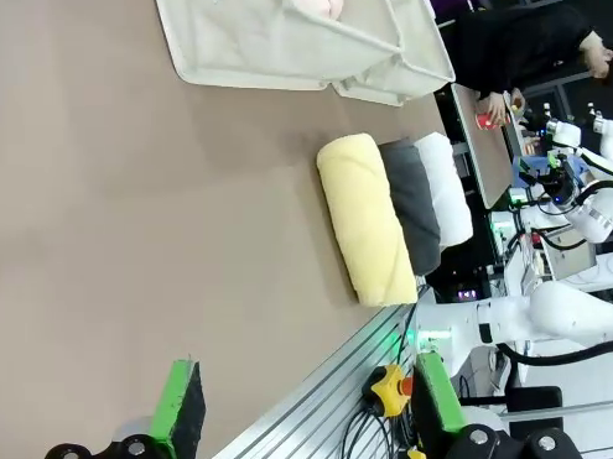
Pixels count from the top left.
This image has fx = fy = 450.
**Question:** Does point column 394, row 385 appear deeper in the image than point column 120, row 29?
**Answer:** Yep.

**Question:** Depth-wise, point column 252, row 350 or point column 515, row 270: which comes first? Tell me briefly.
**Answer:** Closer: point column 252, row 350

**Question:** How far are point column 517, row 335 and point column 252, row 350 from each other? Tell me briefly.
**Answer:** Roughly 76.5cm.

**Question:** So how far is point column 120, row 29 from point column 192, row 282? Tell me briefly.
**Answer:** 23.3cm or so.

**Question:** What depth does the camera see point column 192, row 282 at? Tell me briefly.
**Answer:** About 36.2cm from the camera.

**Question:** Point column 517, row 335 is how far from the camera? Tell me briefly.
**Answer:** It's 93.3cm away.

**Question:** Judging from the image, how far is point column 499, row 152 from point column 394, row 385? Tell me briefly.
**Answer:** 192.8cm

